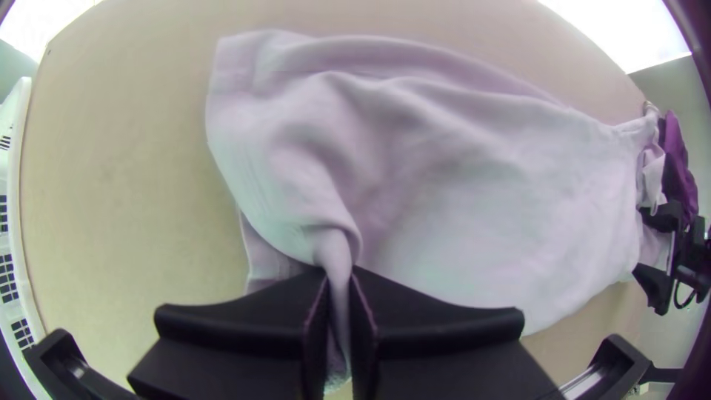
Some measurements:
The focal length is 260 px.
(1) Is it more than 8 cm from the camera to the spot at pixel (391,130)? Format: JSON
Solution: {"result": true}
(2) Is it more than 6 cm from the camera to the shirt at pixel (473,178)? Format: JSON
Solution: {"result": true}
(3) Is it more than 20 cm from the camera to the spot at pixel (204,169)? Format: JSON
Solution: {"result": false}
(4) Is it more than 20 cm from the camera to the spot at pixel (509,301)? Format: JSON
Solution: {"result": false}
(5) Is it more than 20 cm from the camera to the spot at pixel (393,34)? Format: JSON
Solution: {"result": false}
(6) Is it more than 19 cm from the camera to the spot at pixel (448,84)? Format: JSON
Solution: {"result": false}
